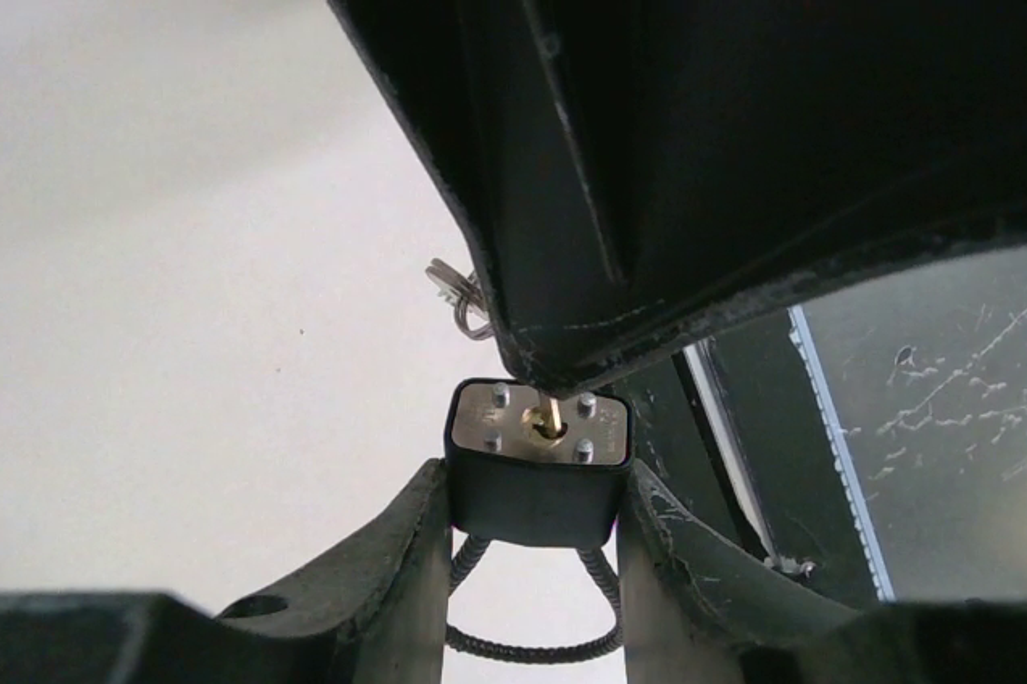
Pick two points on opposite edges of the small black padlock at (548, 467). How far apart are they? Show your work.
Actual size ~ 3.2 cm
Opposite edges: (445, 452), (624, 479)
Size in the image = sqrt((624 - 445)**2 + (479 - 452)**2) = 181 px
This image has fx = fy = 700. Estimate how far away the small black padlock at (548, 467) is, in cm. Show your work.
Distance = focal length * actual size / size in the image = 700 * 3.2 / 181 = 12.4 cm
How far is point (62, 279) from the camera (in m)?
0.32
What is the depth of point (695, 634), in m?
0.07
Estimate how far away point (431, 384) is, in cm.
37.0
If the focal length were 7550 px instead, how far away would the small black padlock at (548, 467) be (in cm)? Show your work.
Distance = focal length * actual size / size in the image = 7550 * 3.2 / 181 = 133.5 cm
